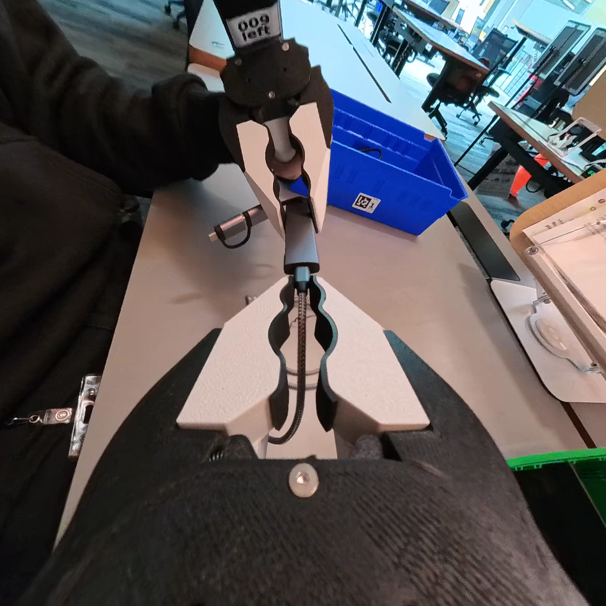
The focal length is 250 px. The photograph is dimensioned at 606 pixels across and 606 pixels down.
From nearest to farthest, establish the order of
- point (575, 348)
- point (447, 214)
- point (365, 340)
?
point (365, 340)
point (575, 348)
point (447, 214)

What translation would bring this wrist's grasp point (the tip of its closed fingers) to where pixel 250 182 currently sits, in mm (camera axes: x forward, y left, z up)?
(55, 43, 83)

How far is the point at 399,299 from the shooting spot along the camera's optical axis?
38.4 cm

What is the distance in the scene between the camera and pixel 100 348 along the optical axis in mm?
259

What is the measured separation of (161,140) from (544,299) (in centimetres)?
66.5

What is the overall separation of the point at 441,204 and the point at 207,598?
50.7 cm

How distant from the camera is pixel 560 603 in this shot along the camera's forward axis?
3.9 centimetres

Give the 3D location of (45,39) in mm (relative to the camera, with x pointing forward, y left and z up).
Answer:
(261, 265, 271)

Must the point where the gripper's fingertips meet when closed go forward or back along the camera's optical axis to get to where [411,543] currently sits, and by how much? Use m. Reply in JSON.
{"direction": "back", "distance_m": 0.111}

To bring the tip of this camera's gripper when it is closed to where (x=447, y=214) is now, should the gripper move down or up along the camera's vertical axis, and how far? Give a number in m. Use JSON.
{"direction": "up", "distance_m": 0.198}

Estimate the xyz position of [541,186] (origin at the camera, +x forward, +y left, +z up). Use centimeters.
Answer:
(154.7, -145.2, 70.9)

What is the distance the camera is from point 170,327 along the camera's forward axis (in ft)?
0.82

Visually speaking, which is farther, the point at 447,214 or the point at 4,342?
the point at 447,214

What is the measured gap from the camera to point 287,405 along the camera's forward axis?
0.269 ft

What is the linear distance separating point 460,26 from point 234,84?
5.70m

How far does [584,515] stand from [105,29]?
3.55 m

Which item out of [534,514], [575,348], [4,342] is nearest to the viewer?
[4,342]

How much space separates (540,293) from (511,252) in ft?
0.56

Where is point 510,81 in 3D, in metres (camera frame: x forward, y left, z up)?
(3.925, -3.203, 3.413)

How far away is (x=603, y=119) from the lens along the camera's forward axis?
132.2 cm

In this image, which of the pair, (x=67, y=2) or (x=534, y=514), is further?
(x=67, y=2)

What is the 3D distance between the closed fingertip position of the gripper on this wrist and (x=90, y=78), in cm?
35.3

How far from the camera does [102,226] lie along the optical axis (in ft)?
0.92

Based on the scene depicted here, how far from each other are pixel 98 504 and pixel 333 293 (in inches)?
3.77

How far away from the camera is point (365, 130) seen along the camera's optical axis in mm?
519

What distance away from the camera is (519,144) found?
1818 millimetres

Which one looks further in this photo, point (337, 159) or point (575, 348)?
point (575, 348)
